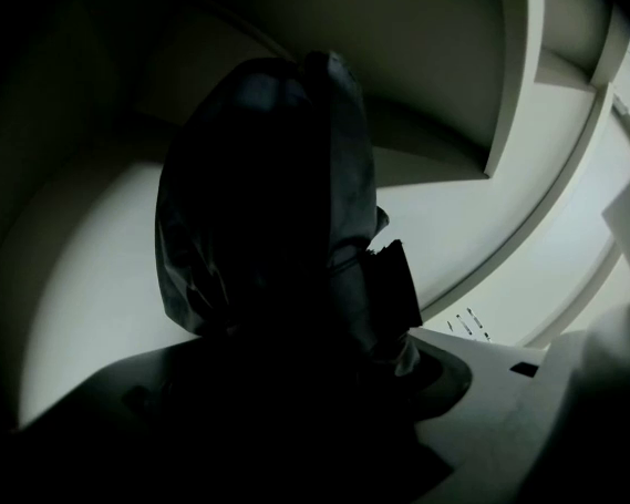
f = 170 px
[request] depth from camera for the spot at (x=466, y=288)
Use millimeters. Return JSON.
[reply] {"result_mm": 100}
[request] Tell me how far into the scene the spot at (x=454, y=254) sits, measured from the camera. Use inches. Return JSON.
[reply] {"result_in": 4.7}
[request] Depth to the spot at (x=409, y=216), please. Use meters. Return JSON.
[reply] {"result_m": 0.146}
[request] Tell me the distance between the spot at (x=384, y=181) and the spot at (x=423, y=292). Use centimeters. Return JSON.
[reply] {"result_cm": 12.1}
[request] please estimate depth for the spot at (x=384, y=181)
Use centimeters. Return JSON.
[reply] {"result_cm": 16.4}
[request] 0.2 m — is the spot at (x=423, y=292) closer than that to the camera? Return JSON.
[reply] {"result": true}
